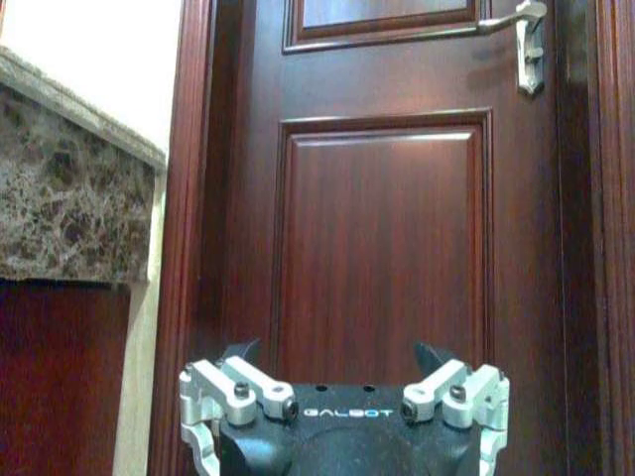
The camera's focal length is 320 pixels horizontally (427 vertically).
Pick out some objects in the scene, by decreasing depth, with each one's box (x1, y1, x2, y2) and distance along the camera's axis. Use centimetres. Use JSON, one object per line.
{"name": "dark red wooden door", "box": [220, 0, 566, 475], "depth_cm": 65.4}
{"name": "brown marble countertop", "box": [0, 46, 167, 172], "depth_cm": 37.6}

